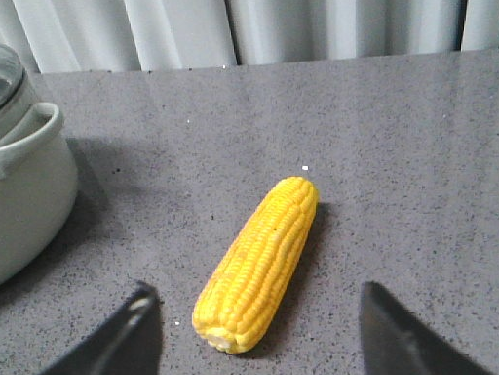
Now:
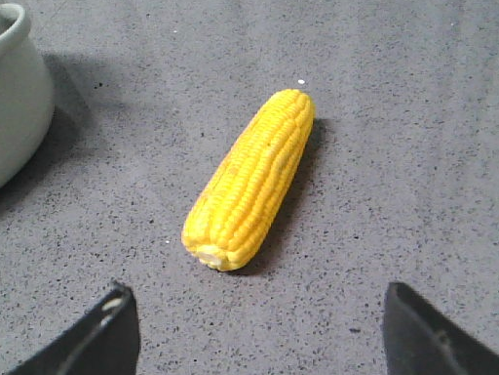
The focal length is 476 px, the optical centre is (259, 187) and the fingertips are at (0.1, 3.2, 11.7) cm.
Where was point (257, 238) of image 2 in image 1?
[265, 321]
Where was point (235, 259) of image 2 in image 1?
[243, 341]
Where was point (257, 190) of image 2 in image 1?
[265, 273]
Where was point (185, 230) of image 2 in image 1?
[195, 313]
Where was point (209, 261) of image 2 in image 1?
[217, 343]
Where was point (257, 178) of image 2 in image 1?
[264, 261]
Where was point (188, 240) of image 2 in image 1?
[198, 323]
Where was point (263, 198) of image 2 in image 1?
[270, 281]
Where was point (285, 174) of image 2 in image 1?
[290, 257]
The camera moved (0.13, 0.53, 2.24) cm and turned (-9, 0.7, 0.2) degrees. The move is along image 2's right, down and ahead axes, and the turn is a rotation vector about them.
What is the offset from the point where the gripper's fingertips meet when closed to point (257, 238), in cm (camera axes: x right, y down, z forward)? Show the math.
In image 1: (265, 321)
Lens distortion: small
Corrected for the turn = (265, 321) rotated by (9, -0.7, -0.2) degrees = (259, 243)
Disparity in y = 243 - 238 = 5 px, too small to triangulate
Depth by eye ≈ 29.5 cm
Right of the camera = (x - centre x) × depth / focal length = (257 - 259) × 29.5 / 476 = -0.1 cm
Down from the camera = (y - centre y) × depth / focal length = (238 - 187) × 29.5 / 476 = 3.2 cm
Offset = (right, down, depth) - fingertips = (-0.1, 3.2, 29.5) - (0.1, 3.2, 11.7) = (-0.2, 0.0, 17.8) cm
Between the fingers? no
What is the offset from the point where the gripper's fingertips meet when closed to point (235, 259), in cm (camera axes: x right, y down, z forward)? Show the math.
In image 1: (243, 341)
Lens distortion: small
Corrected for the turn = (243, 341) rotated by (9, -0.7, -0.2) degrees = (238, 262)
Disparity in x = 238 - 235 = 3 px, too small to triangulate
Depth by eye ≈ 28.8 cm
Right of the camera = (x - centre x) × depth / focal length = (235 - 259) × 28.8 / 476 = -1.5 cm
Down from the camera = (y - centre y) × depth / focal length = (259 - 187) × 28.8 / 476 = 4.4 cm
Offset = (right, down, depth) - fingertips = (-1.5, 4.4, 28.8) - (0.1, 3.2, 11.7) = (-1.6, 1.2, 17.1) cm
Between the fingers? no
